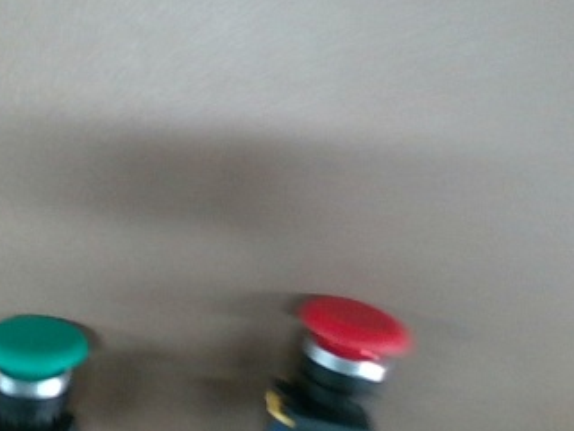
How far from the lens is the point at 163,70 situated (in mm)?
249

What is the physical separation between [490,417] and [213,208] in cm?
13.9

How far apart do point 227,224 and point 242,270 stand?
0.062 feet

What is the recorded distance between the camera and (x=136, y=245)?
259 millimetres

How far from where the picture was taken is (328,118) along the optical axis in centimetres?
25.7

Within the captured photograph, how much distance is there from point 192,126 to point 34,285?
0.09 m

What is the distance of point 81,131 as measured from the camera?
0.819ft

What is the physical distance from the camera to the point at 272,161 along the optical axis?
258 mm

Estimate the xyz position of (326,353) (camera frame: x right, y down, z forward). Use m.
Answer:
(0.014, 0.049, 0.248)

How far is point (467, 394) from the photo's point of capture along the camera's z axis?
0.28 metres

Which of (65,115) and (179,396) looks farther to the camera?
(179,396)

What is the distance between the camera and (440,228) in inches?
10.55

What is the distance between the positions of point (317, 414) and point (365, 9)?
14.6 centimetres

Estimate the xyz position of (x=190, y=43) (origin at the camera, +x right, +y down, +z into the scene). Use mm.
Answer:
(-35, -61, 248)

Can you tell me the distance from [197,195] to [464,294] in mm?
109

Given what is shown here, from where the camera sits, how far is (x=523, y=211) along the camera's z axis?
0.885 feet

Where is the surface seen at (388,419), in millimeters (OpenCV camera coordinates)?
(40, 82, 280)

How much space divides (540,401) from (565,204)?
0.08 m

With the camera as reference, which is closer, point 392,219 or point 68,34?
point 68,34

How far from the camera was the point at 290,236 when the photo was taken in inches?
10.38

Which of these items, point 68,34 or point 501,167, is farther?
point 501,167
